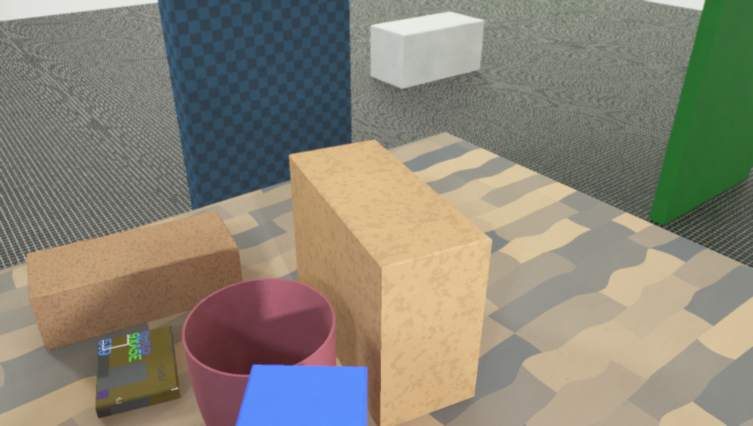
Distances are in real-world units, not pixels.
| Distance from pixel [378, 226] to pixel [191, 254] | 14 cm |
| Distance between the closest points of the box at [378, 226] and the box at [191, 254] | 3 cm |
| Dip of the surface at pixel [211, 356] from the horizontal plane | 86° |
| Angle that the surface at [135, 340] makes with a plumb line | 90° |
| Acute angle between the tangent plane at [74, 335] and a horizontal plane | 90° |
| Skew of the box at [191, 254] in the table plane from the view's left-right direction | 27° |
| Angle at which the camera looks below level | 30° |
